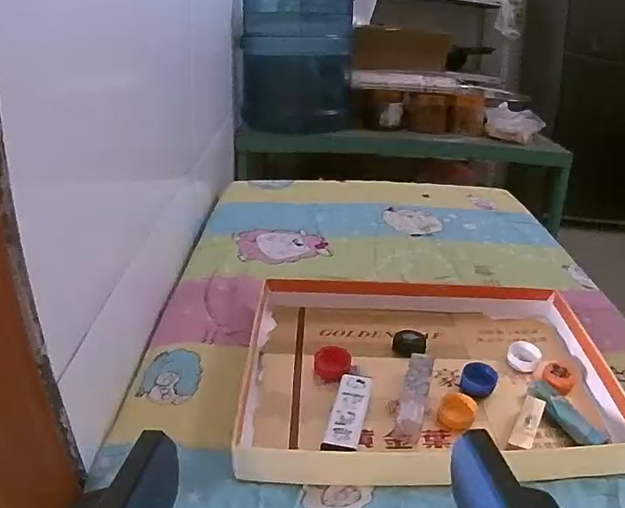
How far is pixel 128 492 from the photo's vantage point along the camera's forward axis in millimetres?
87

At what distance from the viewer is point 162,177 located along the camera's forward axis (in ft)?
1.823

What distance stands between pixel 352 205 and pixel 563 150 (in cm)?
72.1

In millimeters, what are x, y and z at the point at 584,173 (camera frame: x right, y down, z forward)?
(1183, -372, 2134)

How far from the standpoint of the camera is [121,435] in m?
0.362

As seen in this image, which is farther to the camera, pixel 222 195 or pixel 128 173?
pixel 222 195

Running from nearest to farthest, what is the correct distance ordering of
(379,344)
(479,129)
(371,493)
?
(371,493) → (379,344) → (479,129)

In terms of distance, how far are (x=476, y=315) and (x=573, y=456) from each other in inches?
8.65

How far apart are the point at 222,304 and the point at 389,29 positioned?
973mm

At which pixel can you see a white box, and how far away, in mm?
[349,410], 377 mm

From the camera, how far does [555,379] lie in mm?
411

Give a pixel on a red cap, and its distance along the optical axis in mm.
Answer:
(332, 361), 426 mm

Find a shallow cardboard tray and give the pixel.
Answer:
[438, 462]

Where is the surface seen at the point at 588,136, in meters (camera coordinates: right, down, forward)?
(1.177, -0.525, 2.065)

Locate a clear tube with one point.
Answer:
[414, 393]

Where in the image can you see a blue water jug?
(297, 54)

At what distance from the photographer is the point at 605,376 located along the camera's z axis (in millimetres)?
398

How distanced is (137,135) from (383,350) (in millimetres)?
292

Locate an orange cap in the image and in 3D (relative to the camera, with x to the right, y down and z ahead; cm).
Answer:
(455, 410), at (10.9, 11.8, 38.7)

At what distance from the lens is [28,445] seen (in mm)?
256

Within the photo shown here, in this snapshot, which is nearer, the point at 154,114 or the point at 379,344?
the point at 379,344

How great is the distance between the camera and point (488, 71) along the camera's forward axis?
7.199 feet

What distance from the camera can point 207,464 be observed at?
0.341 metres
